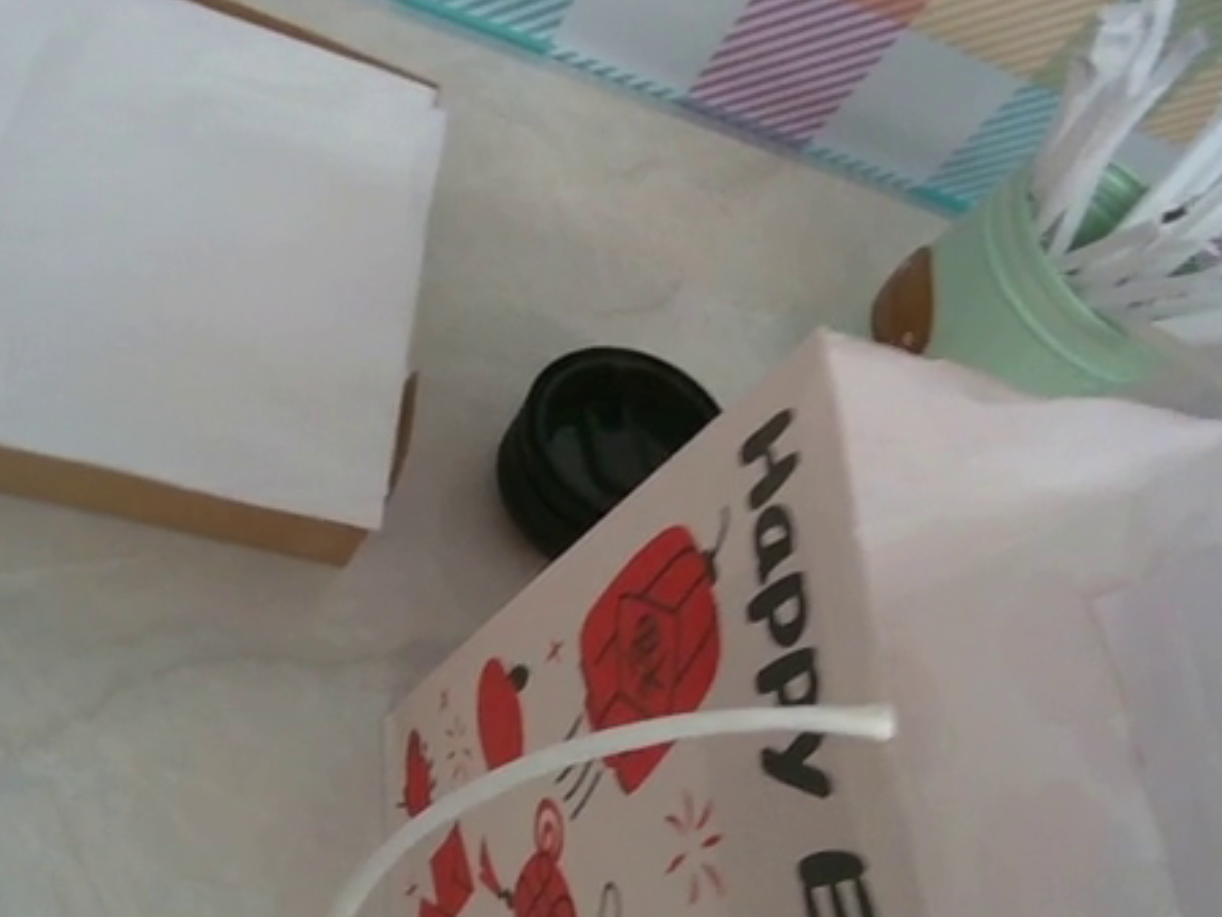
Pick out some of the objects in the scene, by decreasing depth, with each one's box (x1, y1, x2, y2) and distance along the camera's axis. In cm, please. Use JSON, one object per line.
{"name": "black round container", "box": [498, 348, 719, 558], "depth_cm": 44.3}
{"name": "green cup", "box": [871, 166, 1159, 397], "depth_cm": 43.6}

